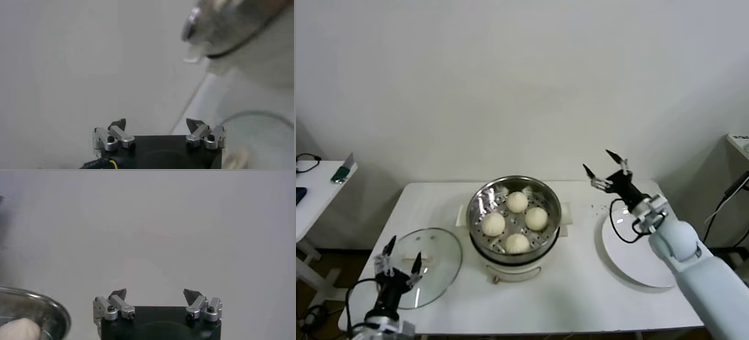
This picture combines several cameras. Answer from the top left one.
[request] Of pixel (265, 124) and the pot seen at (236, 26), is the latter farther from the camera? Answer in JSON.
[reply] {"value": false}
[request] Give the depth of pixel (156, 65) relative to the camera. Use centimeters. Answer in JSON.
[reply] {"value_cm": 66.1}
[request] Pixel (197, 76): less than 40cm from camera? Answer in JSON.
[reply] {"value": false}
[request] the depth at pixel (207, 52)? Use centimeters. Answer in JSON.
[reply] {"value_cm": 28.2}
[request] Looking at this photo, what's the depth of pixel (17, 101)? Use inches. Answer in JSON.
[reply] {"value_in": 27.8}
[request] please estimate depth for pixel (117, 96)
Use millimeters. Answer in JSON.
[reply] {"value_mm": 694}
